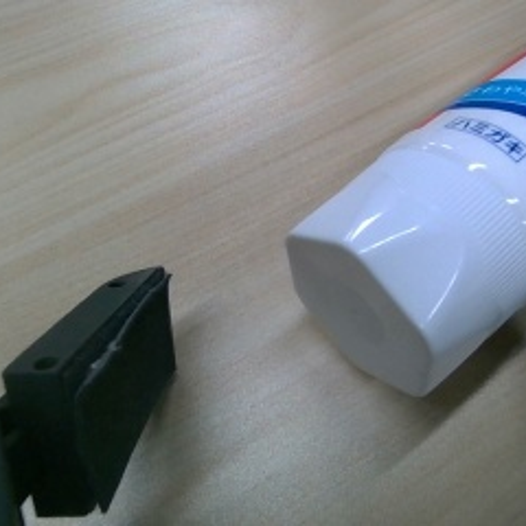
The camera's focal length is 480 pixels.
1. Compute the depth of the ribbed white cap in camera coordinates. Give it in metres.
0.076 metres or so.
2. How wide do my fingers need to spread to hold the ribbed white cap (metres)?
Somewhere near 0.043 metres.
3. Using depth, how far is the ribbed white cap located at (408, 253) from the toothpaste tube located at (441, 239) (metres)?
About 0.006 metres.
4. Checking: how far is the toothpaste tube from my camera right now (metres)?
Approximately 0.077 metres.
